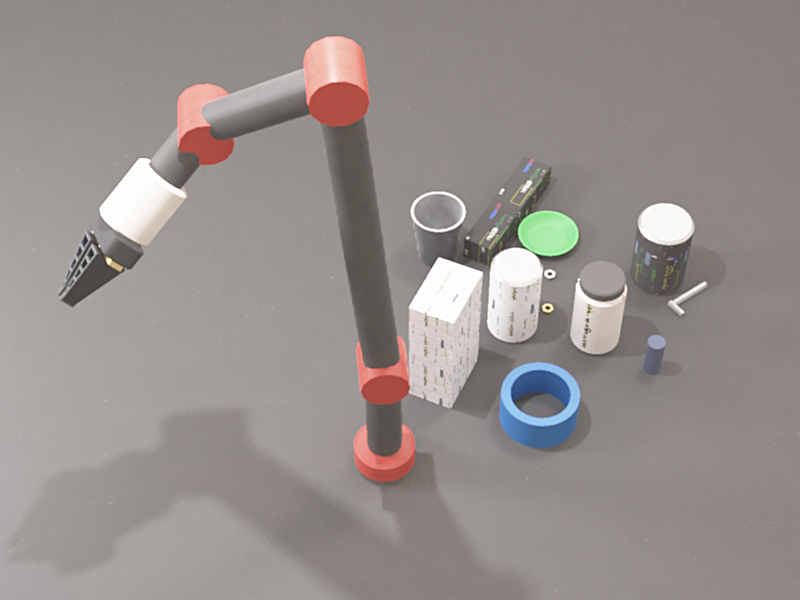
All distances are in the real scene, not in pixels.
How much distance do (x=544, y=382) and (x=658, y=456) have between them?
17.2 centimetres

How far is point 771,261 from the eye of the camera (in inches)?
86.69

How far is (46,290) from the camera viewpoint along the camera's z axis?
2173 millimetres

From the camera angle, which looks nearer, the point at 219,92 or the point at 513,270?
the point at 219,92

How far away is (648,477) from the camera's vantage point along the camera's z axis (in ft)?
6.48

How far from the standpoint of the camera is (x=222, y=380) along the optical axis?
2.07 metres

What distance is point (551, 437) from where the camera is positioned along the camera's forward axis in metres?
1.99

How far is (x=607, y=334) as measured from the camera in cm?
206.3

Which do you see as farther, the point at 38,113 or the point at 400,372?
the point at 38,113

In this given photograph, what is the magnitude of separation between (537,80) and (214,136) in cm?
91.5

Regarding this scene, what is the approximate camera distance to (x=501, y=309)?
2062mm

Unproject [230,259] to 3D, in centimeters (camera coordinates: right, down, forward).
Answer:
(-23.5, -5.6, 220.8)

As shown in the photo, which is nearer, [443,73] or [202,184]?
[202,184]

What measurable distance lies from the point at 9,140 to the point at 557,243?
0.83 meters

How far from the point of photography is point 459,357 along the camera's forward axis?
78.51 inches

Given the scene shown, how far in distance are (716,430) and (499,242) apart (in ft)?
1.30

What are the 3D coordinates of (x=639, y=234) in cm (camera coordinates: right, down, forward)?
(31.7, -8.7, 210.4)
